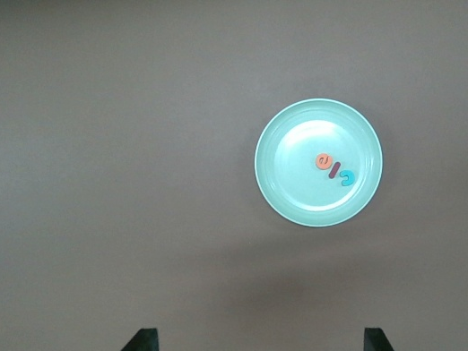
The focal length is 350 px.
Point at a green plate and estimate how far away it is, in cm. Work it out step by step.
Location: (312, 128)
Edge pixels: (318, 98), (318, 226)
Size in pixels = 226 - 98 = 128 px
Real size ≈ 19.7 cm
Distance = focal length * real size / size in pixels = 350 * 19.7 / 128 = 53.9 cm
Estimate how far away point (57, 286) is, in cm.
59.0
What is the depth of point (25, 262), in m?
0.585
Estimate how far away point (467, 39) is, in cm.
53.6
